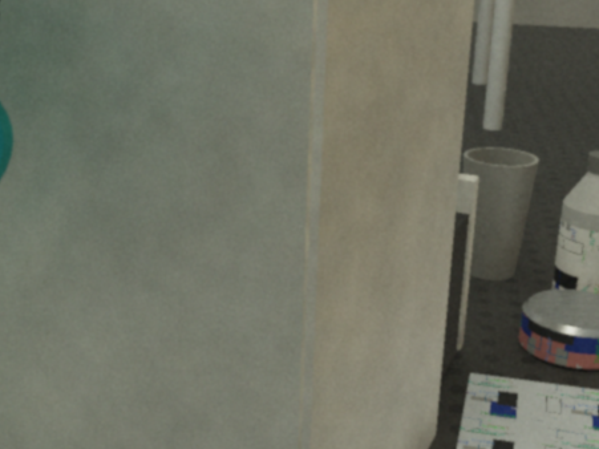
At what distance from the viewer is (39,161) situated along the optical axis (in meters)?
0.400

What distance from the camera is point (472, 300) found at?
0.856 meters

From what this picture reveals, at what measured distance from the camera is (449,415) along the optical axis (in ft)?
2.181

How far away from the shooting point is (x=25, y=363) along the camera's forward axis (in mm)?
434

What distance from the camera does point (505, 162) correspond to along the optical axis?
0.920 meters

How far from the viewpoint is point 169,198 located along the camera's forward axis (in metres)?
0.382

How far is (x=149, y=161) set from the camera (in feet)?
1.248

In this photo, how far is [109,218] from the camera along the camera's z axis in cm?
39.5

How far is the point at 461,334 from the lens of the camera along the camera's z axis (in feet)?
2.418
